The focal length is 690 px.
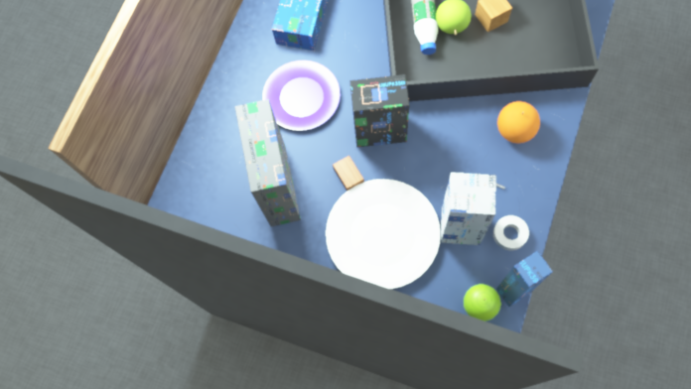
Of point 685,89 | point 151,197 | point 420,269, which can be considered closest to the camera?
point 420,269

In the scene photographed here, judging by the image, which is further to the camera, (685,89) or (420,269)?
(685,89)

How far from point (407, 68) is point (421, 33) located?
7.7 cm

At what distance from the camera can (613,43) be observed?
2.300 metres

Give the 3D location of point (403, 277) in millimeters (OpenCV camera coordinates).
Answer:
(108, 155, 1282)

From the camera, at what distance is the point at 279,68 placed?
4.724ft

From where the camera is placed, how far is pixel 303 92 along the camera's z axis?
143.1cm

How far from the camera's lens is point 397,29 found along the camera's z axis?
1.468 m

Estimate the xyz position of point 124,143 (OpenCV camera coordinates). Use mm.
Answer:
(-386, -89, 1208)

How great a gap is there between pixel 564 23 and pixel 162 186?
900mm

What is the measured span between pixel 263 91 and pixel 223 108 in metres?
0.090

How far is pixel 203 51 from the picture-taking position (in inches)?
55.08

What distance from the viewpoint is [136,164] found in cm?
127.5

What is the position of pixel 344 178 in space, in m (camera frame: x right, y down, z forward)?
(-0.003, -0.032, 1.338)

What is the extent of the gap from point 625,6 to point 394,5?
1227mm

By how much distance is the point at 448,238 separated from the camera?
128.4 centimetres

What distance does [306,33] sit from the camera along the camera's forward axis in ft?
4.629

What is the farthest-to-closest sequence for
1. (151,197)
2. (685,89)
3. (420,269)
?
(685,89) → (151,197) → (420,269)

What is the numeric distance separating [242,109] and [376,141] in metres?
0.298

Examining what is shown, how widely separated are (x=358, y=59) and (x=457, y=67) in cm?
20.6

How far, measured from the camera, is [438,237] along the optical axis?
1299 millimetres
